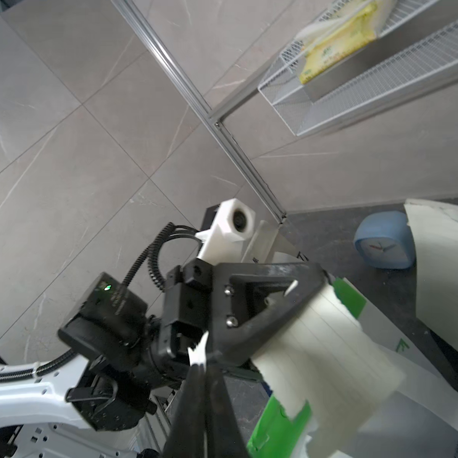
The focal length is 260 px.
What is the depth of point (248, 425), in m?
0.503
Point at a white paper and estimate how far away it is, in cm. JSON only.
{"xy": [455, 236], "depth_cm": 21.9}
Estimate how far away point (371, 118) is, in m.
0.552
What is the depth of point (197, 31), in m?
0.667
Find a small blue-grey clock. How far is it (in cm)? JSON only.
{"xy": [384, 237], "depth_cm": 47.1}
